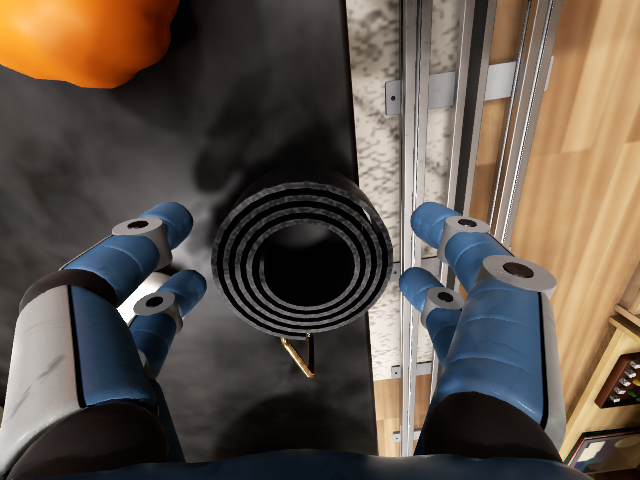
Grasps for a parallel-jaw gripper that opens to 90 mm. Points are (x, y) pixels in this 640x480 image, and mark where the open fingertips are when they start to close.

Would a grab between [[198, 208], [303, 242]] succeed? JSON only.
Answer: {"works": true}

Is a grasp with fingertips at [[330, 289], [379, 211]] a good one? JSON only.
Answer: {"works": false, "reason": "too_narrow"}

